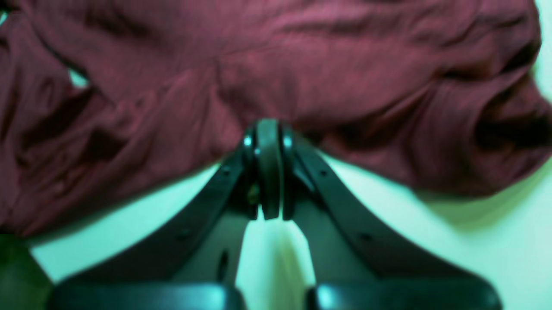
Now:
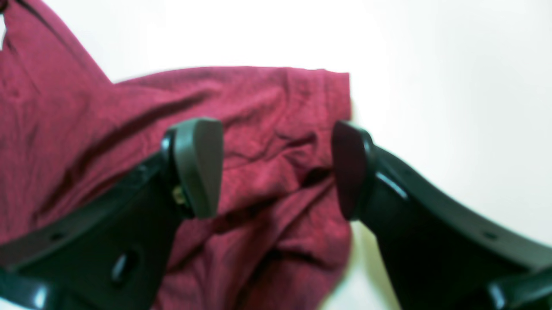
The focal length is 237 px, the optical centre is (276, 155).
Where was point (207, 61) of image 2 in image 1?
out of view
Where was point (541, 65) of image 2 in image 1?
out of view
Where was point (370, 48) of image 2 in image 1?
out of view
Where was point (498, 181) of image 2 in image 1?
out of view
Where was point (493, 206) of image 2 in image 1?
out of view
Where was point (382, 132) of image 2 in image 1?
out of view
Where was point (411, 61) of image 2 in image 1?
out of view
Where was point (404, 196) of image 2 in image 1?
on the gripper
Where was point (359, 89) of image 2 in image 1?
out of view
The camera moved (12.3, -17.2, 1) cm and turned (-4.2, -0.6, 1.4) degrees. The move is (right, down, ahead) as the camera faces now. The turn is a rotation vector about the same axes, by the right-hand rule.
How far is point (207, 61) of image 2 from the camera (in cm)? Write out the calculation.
Same point in image 1: out of view, so can't triangulate
Depth ≈ 19.9 cm
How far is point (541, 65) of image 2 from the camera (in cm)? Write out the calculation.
Same point in image 1: out of view, so can't triangulate
Depth ≈ 17.5 cm
